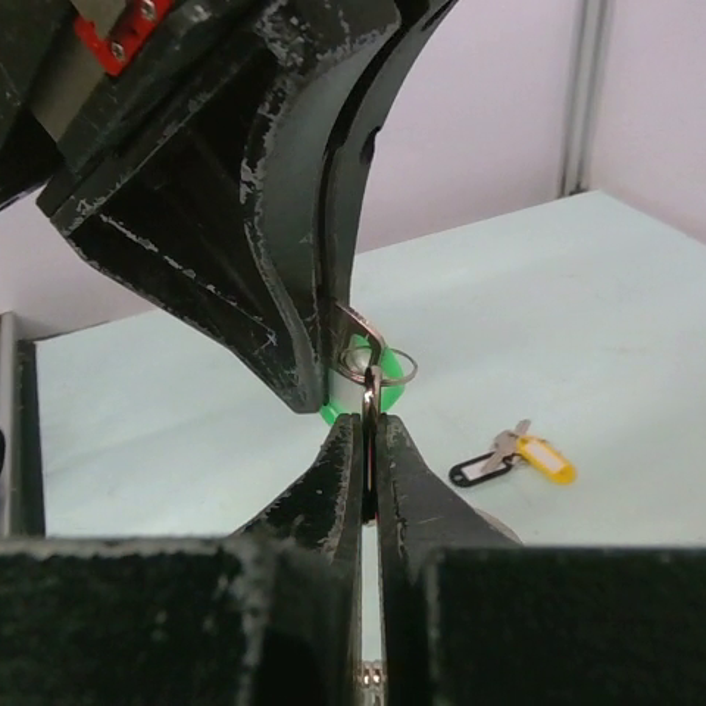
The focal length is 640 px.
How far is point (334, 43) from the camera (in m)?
0.079
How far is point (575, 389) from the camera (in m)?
0.530
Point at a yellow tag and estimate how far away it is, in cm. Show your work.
Position in the image: (536, 449)
Edges: (520, 437), (571, 481)
Apparent size = √((571 - 520)² + (481 - 437)²) = 67 px
True size ≈ 4.8 cm
Depth = focal length · true size / apparent size = 640 · 4.8 / 67 = 45.9 cm
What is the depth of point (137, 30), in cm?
7.5
